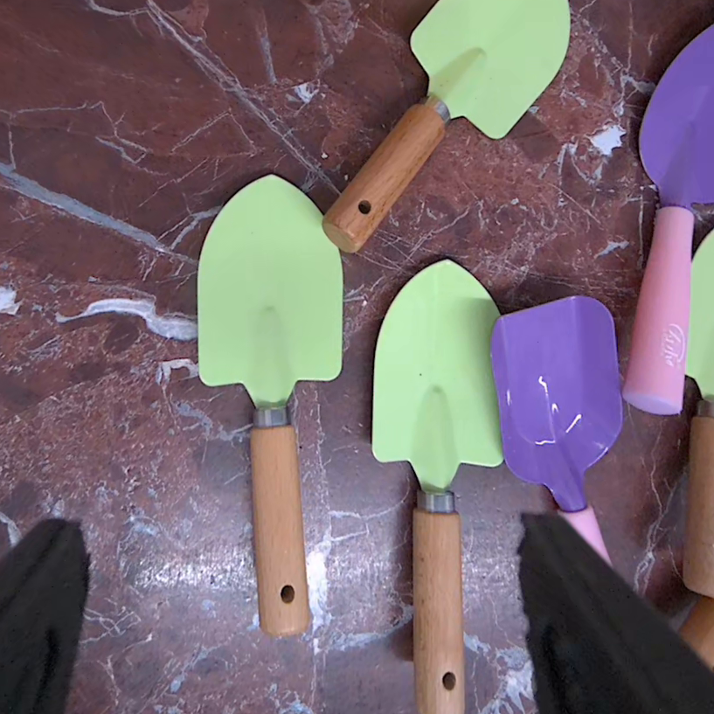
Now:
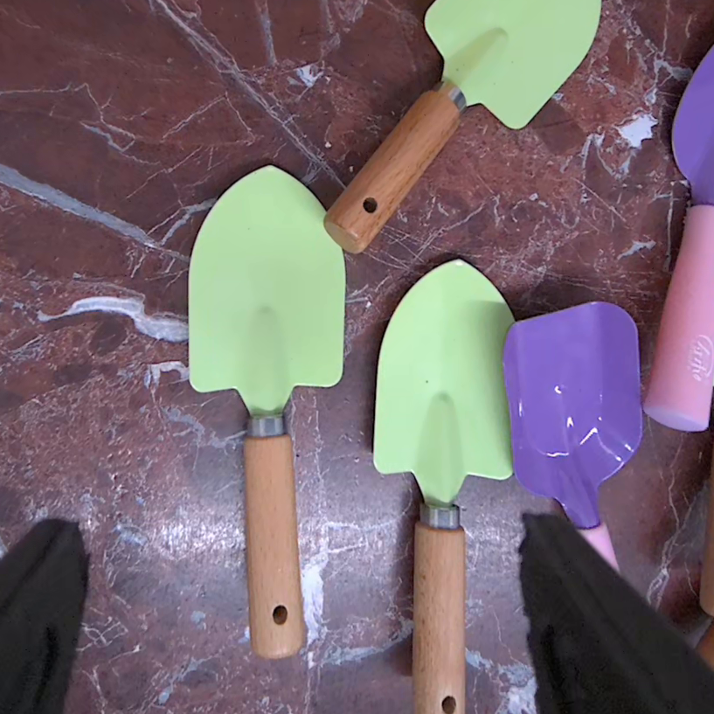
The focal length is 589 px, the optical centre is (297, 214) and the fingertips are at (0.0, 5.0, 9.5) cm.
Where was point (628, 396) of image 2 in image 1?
[608, 385]
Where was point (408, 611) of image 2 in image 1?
[408, 596]
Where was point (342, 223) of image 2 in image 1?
[338, 224]
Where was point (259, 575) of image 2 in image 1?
[267, 558]
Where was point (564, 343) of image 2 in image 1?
[547, 335]
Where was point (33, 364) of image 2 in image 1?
[51, 363]
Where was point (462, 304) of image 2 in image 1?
[452, 301]
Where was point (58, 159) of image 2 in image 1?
[75, 171]
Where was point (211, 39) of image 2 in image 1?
[215, 60]
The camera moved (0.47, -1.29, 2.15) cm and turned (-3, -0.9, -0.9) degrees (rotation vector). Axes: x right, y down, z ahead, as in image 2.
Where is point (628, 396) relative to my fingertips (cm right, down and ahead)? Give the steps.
Match in image 1: (608, 385)
Lens distortion: small
Without the rotation = (608, 385) rotated by (3, 0.9, 0.9) degrees = (613, 358)
Disparity in y = 358 - 396 = -38 px
Pixels from centre = 358 - 214 = 144 px
Depth = (focal length * move down - pixels from centre * move ahead) / disparity = (589 * (-1.29) - 144 * 2.15) / (-38) = (-759.81 - 309.6) / (-38) = -1069.41 / (-38) = 28.1 cm
Right of the camera ≈ 15.8 cm
Down from the camera ≈ 8.2 cm
From the fingertips = (right, down, depth) - fingertips = (15.8, 8.2, 28.1) - (0.0, 5.0, 9.5) = (15.8, 3.2, 18.6) cm
Would the fingertips close on that exact spot? no
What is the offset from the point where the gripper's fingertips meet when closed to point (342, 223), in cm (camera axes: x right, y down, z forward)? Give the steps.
Match in image 1: (338, 224)
Lens distortion: small
Without the rotation = (338, 224) rotated by (3, 0.9, 0.9) degrees = (347, 194)
Disparity in y = 194 - 223 = -29 px
Pixels from centre = 194 - 214 = -20 px
Depth = (focal length * move down - pixels from centre * move ahead) / disparity = (589 * (-1.29) - (-20) * 2.15) / (-29) = (-759.81 - (-43)) / (-29) = -716.81 / (-29) = 24.7 cm
Right of the camera = (x - centre x) * depth / focal length = (342 - 297) * 24.7 / 589 = 1.9 cm
Down from the camera = (y - centre y) * depth / focal length = (223 - 214) * 24.7 / 589 = 0.4 cm
From the fingertips = (right, down, depth) - fingertips = (1.9, 0.4, 24.7) - (0.0, 5.0, 9.5) = (1.9, -4.6, 15.2) cm
Would the fingertips close on that exact spot? no
